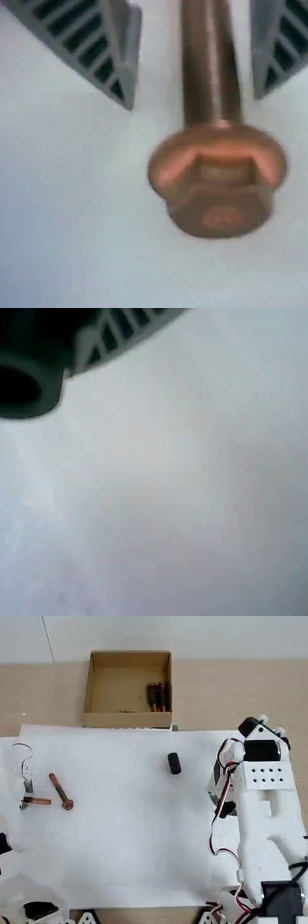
Question: distance camera the point at <274, 466>
I need it in centimeters. Leave out the unit.
Answer: 20

Question: Compute the depth of the point at <294, 430> in camera coordinates. I need it in centimeters. Leave out the unit.
Answer: 19

Question: Compute the depth of the point at <305, 460> in camera coordinates. I need it in centimeters. Leave out the unit.
Answer: 20

Question: How far do you reckon the point at <305, 460> is from the point at <250, 459>? I need it in centimeters. Leave out the unit.
Answer: 4

Question: How far away does the point at <296, 436> sit from the point where this was shot? I need it in centimeters. Leave out the unit.
Answer: 19

